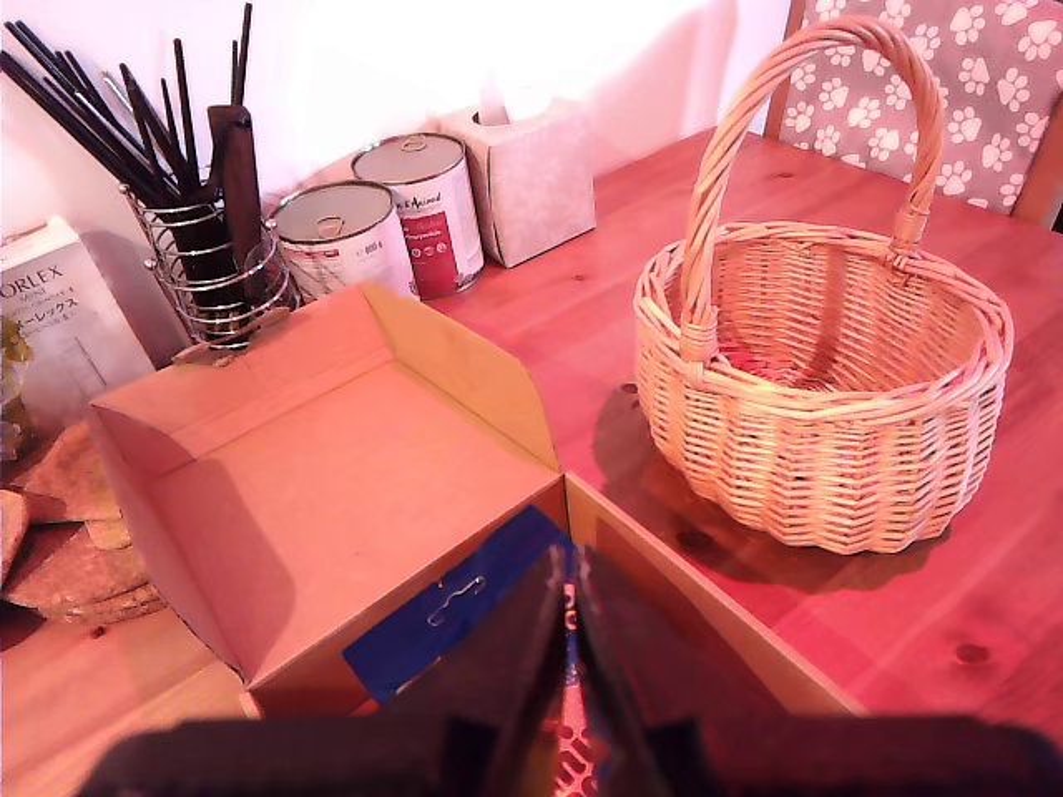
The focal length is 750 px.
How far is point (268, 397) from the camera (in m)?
0.521
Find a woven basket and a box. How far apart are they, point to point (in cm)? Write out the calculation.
Woven basket: at (824, 364), depth ≈ 53.3 cm
Box: at (529, 165), depth ≈ 67.5 cm
Difference in the image plane ≈ 28.2 cm
Depth difference = 67.5 - 53.3 = 14.2 cm
Distance = √(difference in the image plane² + depth difference²) = √(28.2² + 14.2²) = 31.6 cm
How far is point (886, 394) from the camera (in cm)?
35.5
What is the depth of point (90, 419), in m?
0.443
